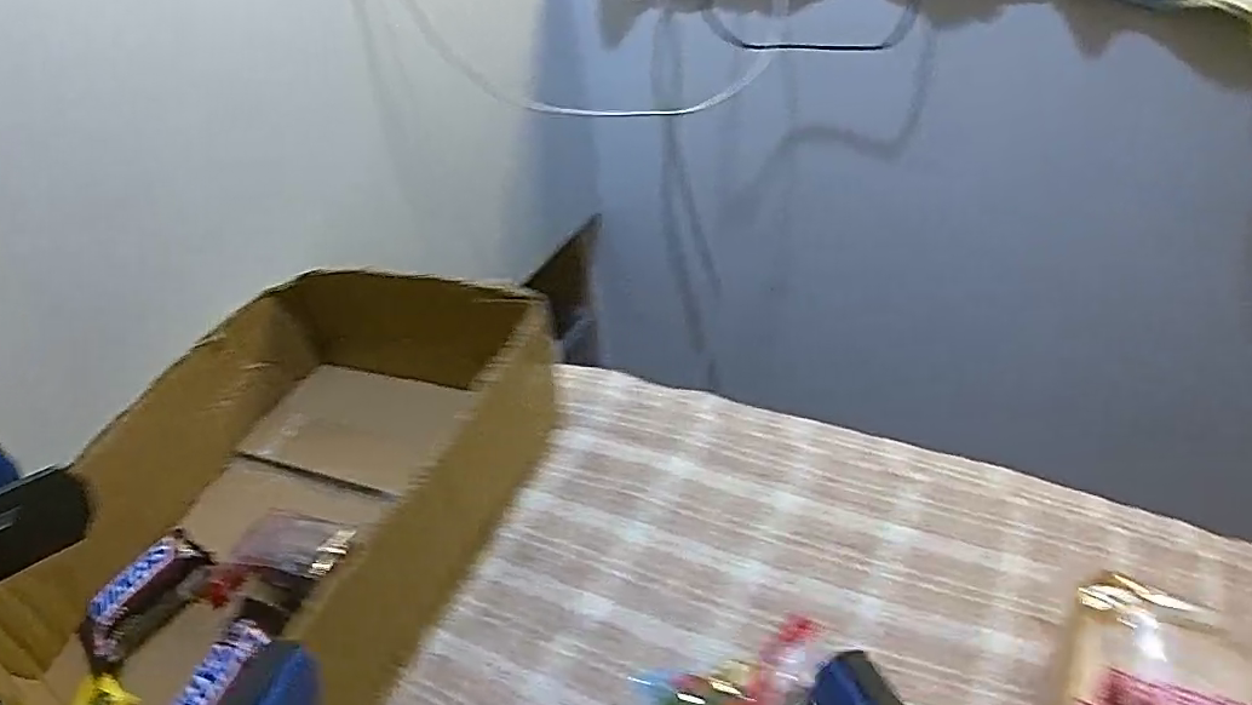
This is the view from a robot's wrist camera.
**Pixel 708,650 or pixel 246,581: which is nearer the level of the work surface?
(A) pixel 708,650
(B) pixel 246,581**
A

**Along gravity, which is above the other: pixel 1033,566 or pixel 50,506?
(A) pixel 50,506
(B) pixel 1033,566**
A

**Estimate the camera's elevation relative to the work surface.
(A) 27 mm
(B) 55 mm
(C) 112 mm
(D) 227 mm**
D

